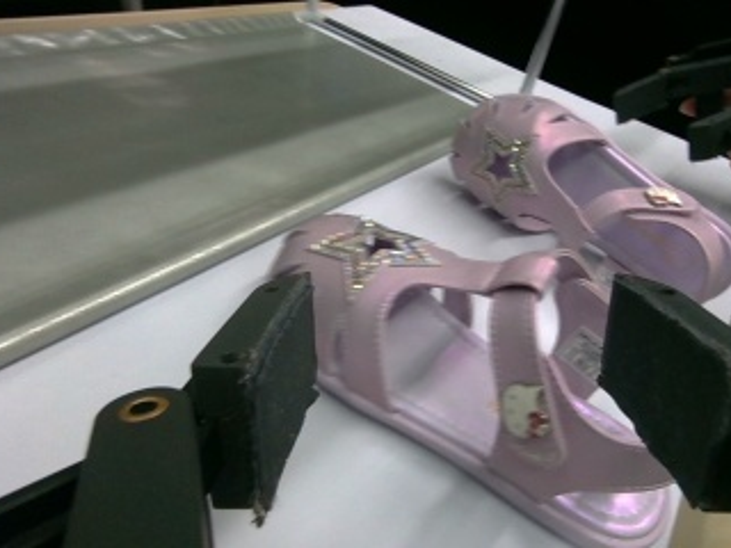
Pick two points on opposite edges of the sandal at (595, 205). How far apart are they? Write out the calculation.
Physical span: about 15.8 cm
Opposite edges: (471, 116), (718, 293)
Apparent span = sqrt((718 - 471)^2 + (293 - 116)^2) = 304 px
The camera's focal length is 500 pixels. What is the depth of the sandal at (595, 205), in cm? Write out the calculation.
Depth = focal length * physical span / apparent span = 500 * 15.8 / 304 = 26.0 cm
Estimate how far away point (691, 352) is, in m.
0.076
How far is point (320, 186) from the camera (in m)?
0.288
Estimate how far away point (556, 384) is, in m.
0.138
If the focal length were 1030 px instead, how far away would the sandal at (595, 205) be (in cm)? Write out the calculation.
Depth = focal length * physical span / apparent span = 1030 * 15.8 / 304 = 53.5 cm
